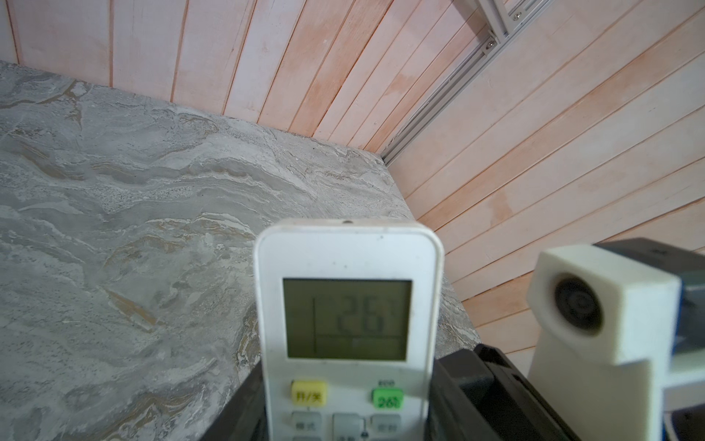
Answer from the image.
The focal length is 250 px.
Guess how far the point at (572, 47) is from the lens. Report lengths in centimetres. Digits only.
49.4
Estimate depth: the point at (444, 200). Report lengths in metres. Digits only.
0.677
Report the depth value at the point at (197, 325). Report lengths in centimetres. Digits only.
25.0
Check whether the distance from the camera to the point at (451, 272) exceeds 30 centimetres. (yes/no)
Yes.
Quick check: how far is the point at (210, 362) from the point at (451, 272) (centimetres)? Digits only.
60.0
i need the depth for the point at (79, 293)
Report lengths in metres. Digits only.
0.209
